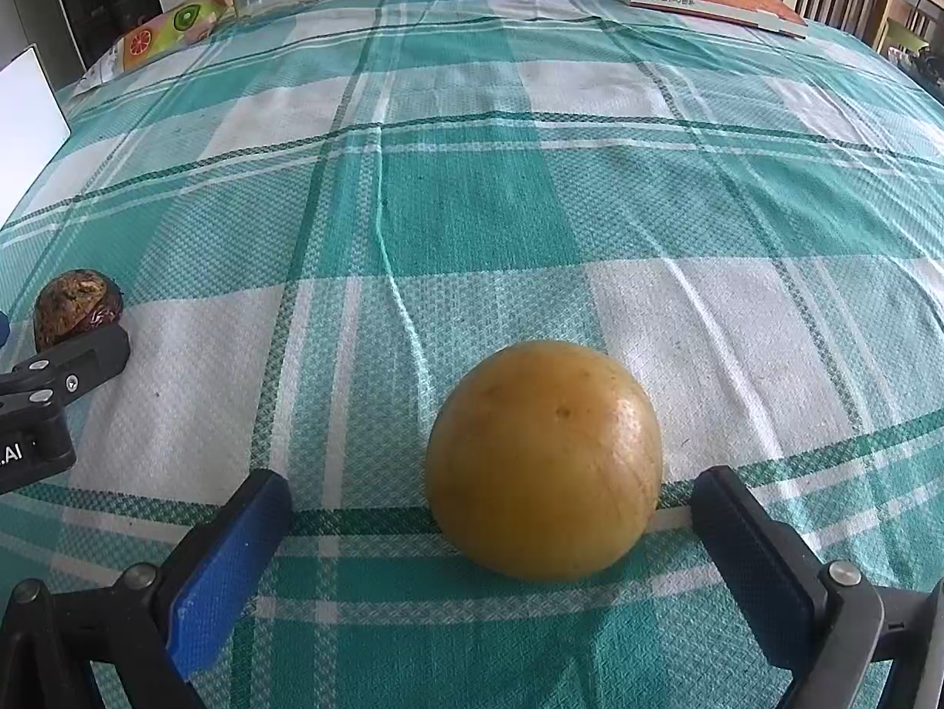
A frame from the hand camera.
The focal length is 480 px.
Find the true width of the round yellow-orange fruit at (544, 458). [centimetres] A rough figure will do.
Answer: 4 cm
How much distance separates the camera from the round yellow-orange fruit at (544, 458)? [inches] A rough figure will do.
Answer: 3 in
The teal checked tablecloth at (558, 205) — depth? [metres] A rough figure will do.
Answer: 0.17 m
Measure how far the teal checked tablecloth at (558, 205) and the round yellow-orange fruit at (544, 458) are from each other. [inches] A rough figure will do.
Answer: 5 in
